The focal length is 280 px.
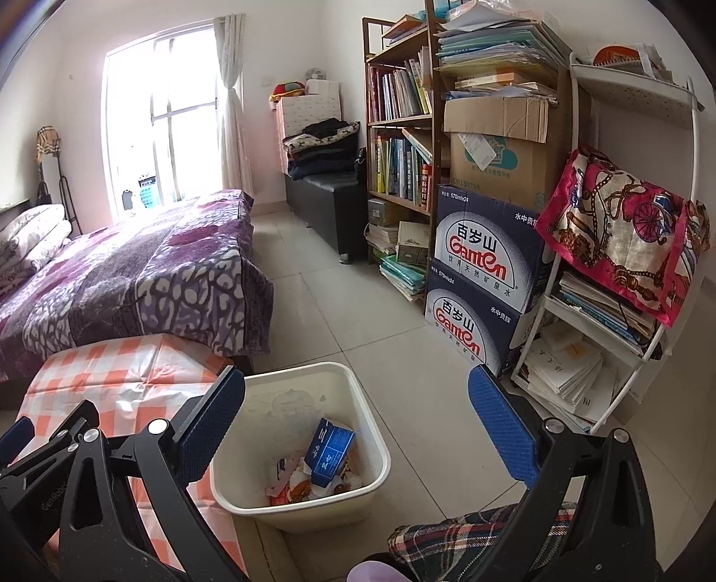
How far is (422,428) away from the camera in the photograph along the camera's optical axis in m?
0.583

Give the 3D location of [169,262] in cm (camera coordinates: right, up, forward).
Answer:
(-49.1, 7.8, 59.3)

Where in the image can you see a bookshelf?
(402,134)

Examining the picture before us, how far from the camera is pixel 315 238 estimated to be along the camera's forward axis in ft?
5.637

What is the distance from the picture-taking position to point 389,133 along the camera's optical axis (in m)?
0.988

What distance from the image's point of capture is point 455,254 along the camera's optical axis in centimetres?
74.0

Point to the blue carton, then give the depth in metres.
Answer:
(329, 450), 0.416 metres

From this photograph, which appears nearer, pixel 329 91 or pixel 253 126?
pixel 329 91

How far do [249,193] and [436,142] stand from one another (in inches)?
76.50

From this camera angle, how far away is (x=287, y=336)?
896 mm

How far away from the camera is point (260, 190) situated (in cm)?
230.3

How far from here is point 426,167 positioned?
0.774 m

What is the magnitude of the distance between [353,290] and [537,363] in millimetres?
761

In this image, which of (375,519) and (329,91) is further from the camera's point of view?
(329,91)

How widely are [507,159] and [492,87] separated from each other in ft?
0.608

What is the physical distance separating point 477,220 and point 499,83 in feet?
1.183

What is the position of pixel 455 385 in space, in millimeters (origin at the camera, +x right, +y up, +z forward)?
(264, -253, 692)

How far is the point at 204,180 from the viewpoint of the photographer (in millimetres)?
2146

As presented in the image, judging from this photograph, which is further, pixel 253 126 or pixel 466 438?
pixel 253 126
